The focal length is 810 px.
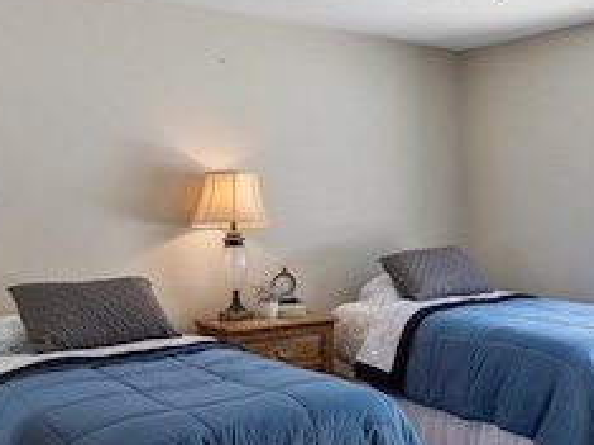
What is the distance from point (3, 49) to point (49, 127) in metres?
0.40

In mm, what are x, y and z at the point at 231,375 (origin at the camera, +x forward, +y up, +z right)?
(2985, -548, -216)

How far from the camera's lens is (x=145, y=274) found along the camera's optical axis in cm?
443

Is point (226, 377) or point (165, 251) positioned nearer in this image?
point (226, 377)

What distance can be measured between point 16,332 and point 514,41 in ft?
11.2

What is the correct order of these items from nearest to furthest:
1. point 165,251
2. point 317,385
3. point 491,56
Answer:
point 317,385 < point 165,251 < point 491,56

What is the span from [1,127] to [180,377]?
175cm

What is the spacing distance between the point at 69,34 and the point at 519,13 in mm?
2368

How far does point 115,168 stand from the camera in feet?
14.2

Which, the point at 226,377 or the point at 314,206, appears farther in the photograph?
the point at 314,206

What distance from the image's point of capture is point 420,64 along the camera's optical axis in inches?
215

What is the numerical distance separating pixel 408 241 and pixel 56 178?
224 cm

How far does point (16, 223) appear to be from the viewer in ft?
13.4

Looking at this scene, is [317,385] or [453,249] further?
[453,249]

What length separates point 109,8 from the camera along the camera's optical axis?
4325 mm

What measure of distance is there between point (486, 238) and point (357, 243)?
960 mm

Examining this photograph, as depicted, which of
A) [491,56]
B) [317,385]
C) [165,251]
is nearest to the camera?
[317,385]

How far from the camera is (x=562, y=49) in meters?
4.82

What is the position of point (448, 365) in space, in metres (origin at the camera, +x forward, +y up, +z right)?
(3.85, -0.69, 0.75)

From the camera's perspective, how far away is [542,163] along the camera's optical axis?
16.3 ft

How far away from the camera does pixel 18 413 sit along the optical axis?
2.72m

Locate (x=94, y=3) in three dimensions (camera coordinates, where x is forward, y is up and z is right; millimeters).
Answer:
(4285, 1090, -969)

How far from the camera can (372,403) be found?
2621 millimetres
